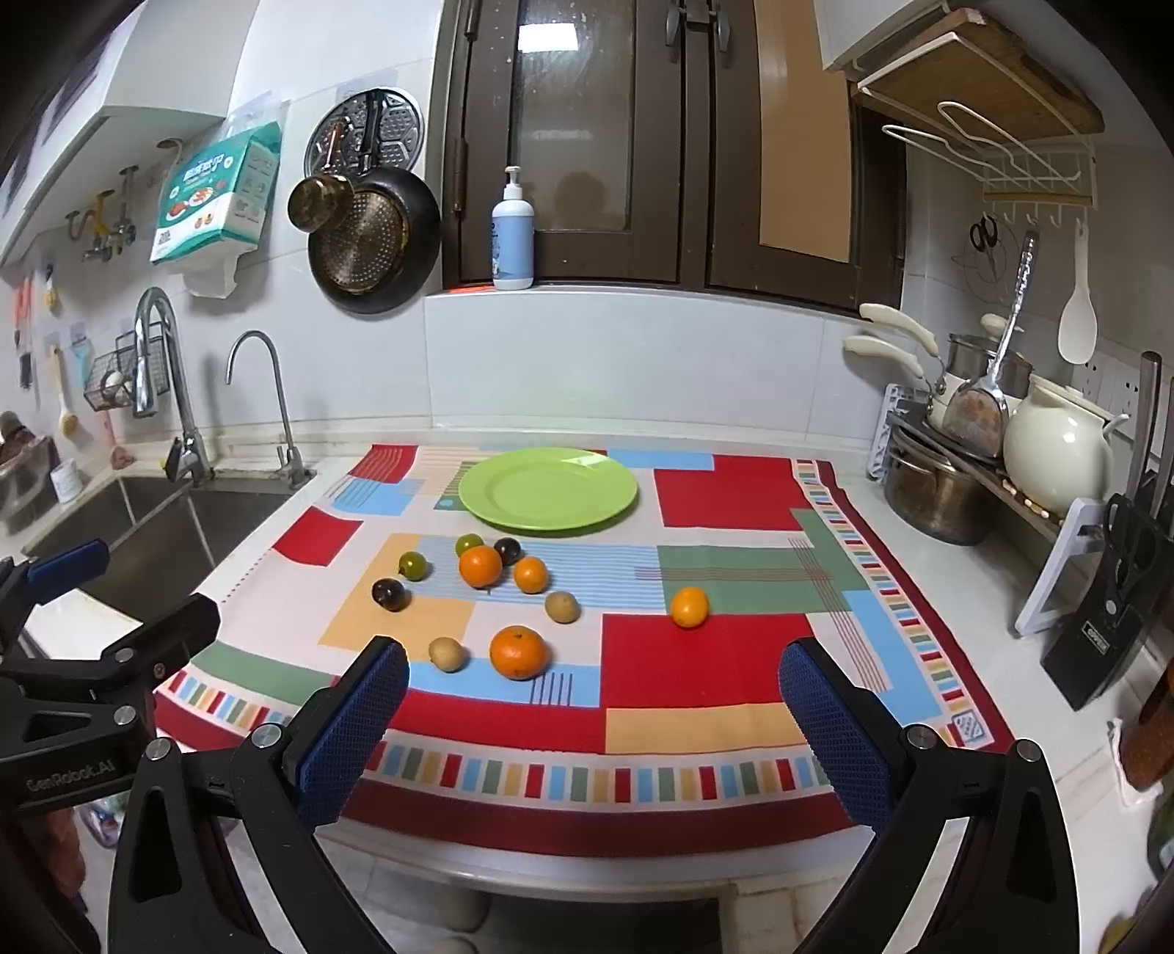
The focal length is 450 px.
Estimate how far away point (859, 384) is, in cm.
60.2
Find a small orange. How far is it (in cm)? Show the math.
Location: (519, 654)
Edges: (498, 632), (539, 673)
Size in pixels = √((539 − 498)² + (673 − 632)²) = 58 px
Real size ≈ 4.1 cm
Depth = focal length × real size ÷ size in pixels = 450 × 4.1 ÷ 58 = 31.8 cm
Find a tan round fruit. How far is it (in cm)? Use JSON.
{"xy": [560, 604], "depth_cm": 35.9}
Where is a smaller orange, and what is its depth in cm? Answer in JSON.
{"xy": [532, 577], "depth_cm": 38.7}
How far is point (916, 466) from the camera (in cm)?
47.7
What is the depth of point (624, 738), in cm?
26.8
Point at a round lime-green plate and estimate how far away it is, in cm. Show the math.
Location: (536, 488)
Edges: (458, 489), (637, 489)
Size in pixels = 637 − 458 = 179 px
Real size ≈ 21.5 cm
Depth = focal length × real size ÷ size in pixels = 450 × 21.5 ÷ 179 = 54.1 cm
